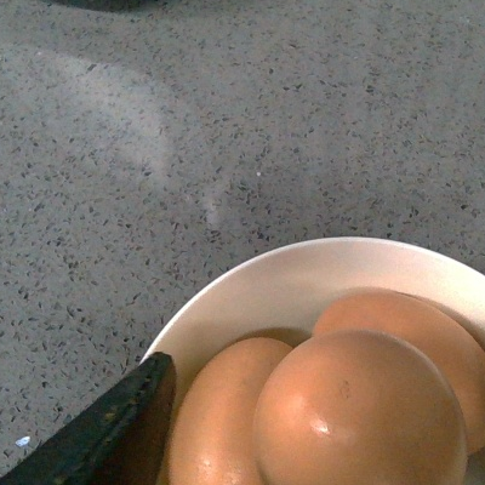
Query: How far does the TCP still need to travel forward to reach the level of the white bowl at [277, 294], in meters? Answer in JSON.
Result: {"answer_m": 0.04}
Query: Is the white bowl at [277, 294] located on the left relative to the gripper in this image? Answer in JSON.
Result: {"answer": true}
